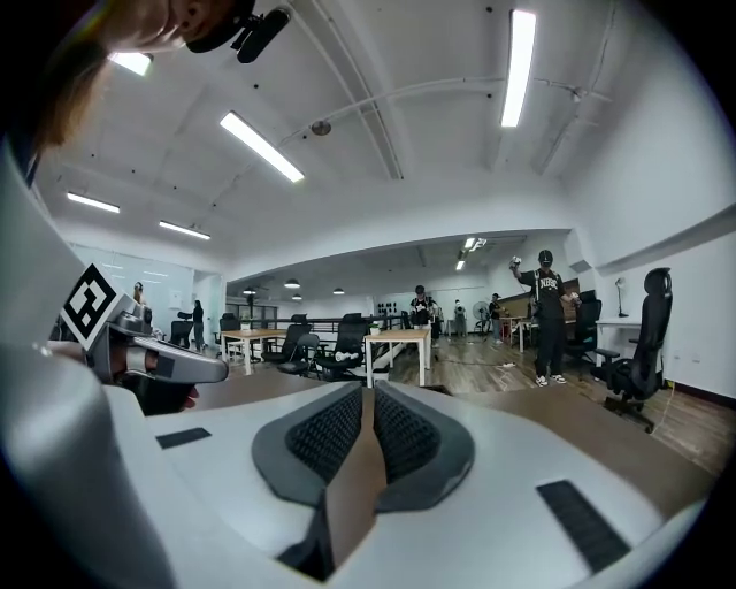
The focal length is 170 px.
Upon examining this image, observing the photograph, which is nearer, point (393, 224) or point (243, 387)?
point (243, 387)

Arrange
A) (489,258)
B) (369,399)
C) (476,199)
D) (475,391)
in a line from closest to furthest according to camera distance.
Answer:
(369,399) → (475,391) → (476,199) → (489,258)

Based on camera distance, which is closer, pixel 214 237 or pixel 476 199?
pixel 476 199

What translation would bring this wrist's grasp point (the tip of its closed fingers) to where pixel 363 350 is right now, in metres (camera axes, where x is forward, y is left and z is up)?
(2.268, 0.055, -0.739)

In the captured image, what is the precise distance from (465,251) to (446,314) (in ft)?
6.75

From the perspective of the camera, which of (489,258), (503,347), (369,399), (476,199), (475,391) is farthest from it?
(489,258)

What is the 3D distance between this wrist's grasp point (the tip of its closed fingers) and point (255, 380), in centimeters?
73.7

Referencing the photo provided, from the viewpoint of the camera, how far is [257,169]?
8.000 ft

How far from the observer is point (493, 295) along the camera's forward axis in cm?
458.1

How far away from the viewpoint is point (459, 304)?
17.027ft

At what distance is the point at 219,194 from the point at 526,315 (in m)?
7.89

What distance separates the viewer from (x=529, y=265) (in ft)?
10.93

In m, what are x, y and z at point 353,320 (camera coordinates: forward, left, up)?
(2.702, 0.232, -0.416)

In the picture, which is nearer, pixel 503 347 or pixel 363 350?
pixel 363 350

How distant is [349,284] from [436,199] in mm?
3227

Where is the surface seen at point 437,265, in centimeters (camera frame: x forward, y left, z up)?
(527.9, -219.9, 91.6)

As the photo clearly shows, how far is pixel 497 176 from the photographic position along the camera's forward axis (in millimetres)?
2144

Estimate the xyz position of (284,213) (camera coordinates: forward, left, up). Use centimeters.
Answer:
(368.2, 198.6, 191.2)

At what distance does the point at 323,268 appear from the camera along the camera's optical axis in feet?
16.62

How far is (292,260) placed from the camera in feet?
11.43

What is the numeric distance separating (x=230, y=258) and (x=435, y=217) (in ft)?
18.91

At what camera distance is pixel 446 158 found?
2.27 metres

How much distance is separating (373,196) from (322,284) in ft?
9.90

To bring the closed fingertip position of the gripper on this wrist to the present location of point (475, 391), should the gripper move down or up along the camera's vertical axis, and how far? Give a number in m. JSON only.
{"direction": "down", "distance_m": 1.153}

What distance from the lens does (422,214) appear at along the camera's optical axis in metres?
2.56

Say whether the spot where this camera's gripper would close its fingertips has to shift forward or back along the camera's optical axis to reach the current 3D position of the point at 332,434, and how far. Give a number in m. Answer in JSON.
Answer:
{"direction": "back", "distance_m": 0.041}

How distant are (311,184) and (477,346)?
5574 mm
